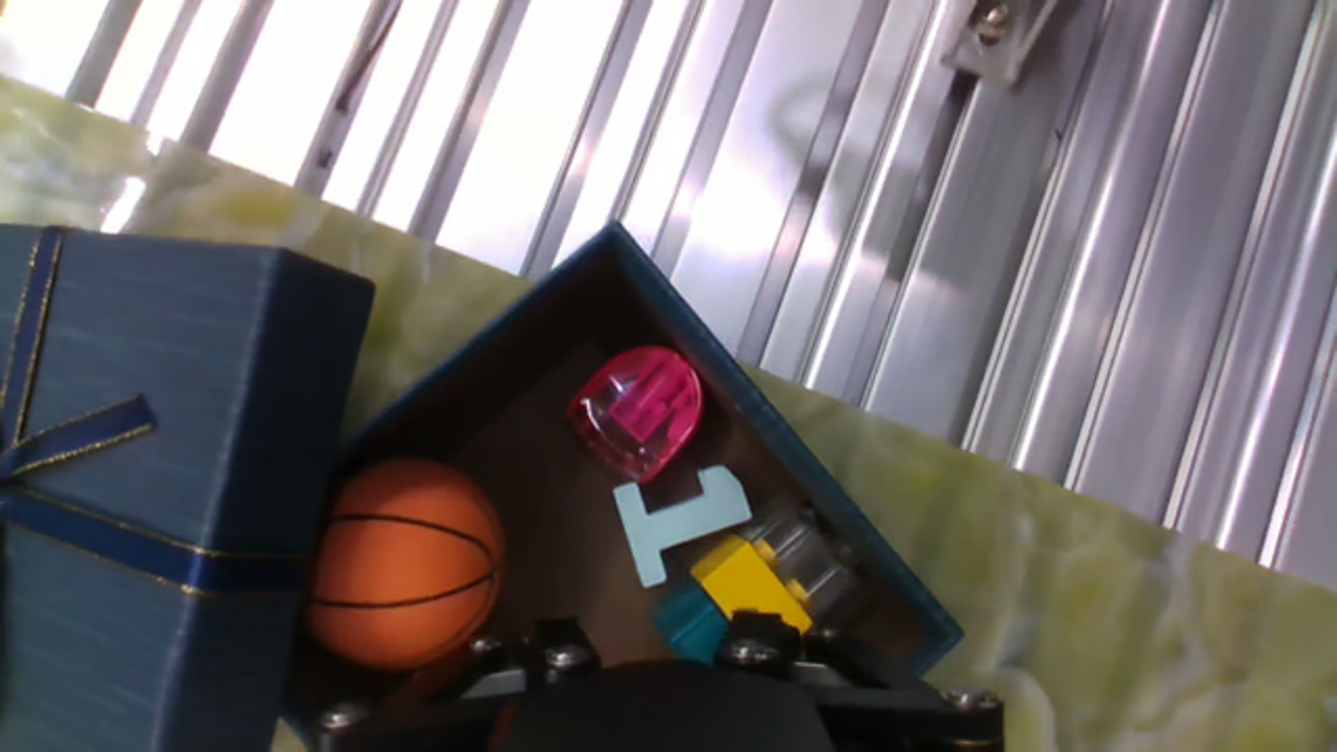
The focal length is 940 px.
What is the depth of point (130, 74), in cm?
31.6
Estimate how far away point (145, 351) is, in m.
0.226
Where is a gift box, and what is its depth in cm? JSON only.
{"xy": [182, 343], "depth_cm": 22.2}
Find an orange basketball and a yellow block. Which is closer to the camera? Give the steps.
Orange basketball: at (406, 585), depth ~ 25.3 cm
Yellow block: at (744, 588), depth ~ 28.9 cm
Compare the depths: 25.3 < 28.9
Closer: orange basketball
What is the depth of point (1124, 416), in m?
0.339
